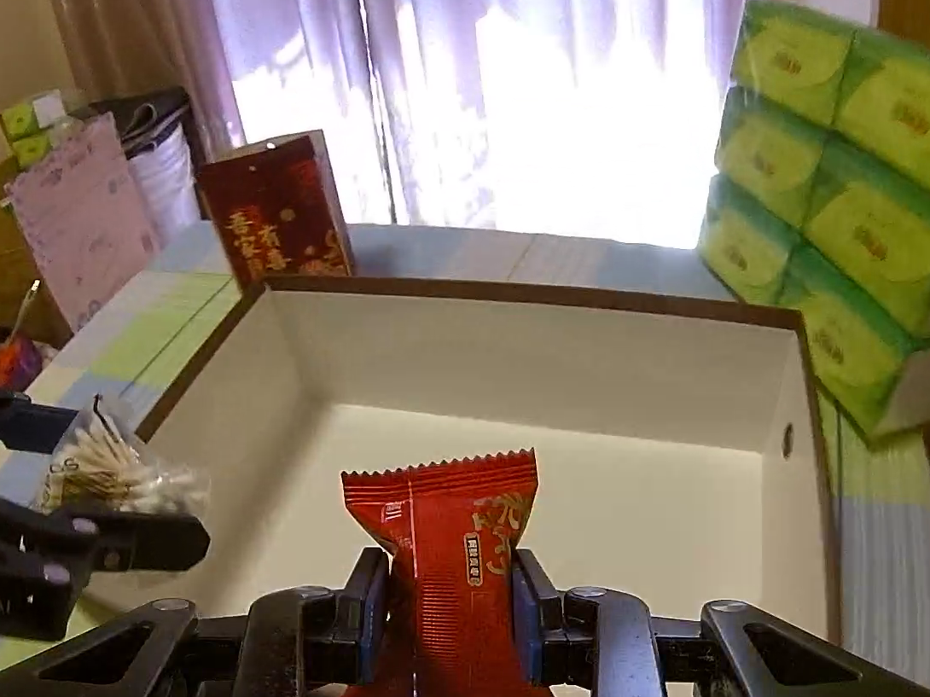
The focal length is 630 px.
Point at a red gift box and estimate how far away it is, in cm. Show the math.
Location: (270, 197)
Edge pixels: (216, 230), (338, 199)
Apparent size = √((338 − 216)² + (230 − 199)²) = 126 px
Physical size ≈ 10.2 cm
Distance = focal length × physical size / apparent size = 630 × 10.2 / 126 = 51.0 cm
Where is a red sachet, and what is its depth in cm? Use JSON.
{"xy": [450, 524], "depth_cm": 11.8}
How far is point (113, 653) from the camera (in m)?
0.072
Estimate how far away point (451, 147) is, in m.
1.290
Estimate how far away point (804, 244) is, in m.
0.362
